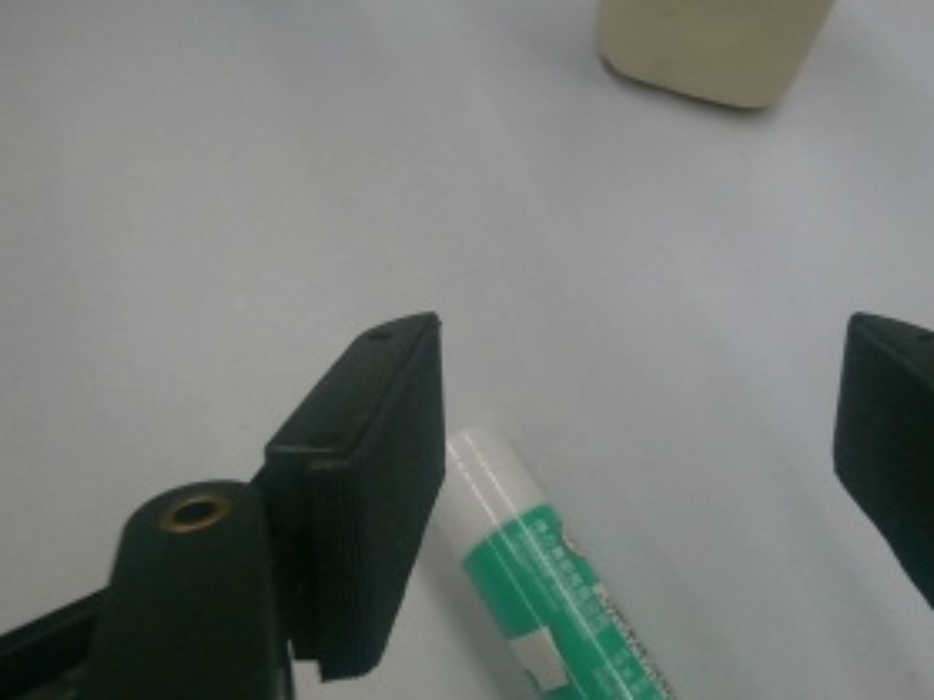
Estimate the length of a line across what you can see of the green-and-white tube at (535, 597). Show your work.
Real span ~ 2.4 cm
Endpoints: (497, 622), (590, 563)
Span in the image = sqrt((590 - 497)**2 + (622 - 563)**2) = 110 px
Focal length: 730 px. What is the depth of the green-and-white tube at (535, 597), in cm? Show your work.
Distance = focal length * real span / span in the image = 730 * 2.4 / 110 = 15.9 cm
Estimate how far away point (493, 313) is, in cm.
22.1
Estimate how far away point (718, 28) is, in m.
0.26
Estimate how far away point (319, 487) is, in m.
0.07
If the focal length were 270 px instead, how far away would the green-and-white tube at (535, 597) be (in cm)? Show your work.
Distance = focal length * real span / span in the image = 270 * 2.4 / 110 = 5.9 cm
